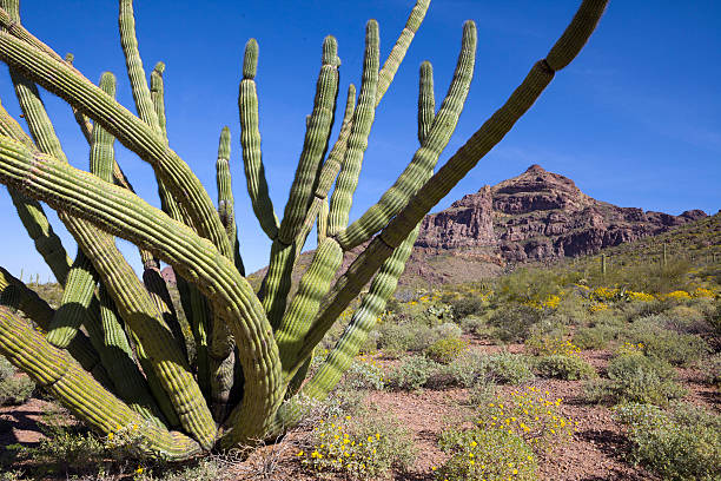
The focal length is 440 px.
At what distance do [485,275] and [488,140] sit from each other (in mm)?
73066

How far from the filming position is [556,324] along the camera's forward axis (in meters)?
13.6

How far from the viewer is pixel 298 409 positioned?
15.9 feet

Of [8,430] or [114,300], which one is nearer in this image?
[114,300]

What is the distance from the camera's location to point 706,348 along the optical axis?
9.23 m

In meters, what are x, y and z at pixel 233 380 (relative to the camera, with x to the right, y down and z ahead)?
(-1.49, 1.65, 5.19)

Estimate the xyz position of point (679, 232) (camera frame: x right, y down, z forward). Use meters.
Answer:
(34.20, -0.82, 47.19)

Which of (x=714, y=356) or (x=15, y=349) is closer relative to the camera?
(x=15, y=349)

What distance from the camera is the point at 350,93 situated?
6492 mm

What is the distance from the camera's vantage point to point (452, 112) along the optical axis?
5.04 metres

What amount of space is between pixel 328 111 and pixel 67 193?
2.84 m

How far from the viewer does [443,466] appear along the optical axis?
4.53m

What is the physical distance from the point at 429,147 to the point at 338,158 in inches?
45.8

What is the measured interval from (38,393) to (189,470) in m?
5.84

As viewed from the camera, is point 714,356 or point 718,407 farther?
point 714,356

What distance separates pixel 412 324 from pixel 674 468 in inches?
367

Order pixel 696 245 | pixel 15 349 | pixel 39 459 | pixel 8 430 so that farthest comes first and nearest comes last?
pixel 696 245
pixel 8 430
pixel 39 459
pixel 15 349

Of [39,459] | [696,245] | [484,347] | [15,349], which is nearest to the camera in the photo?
[15,349]

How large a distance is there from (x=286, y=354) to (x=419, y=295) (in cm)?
2214

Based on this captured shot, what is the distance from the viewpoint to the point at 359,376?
748 centimetres

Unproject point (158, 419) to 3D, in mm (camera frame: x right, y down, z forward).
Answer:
(-2084, 1841, 4535)

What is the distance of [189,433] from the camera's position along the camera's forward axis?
453 cm

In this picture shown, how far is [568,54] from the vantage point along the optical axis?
3275 mm
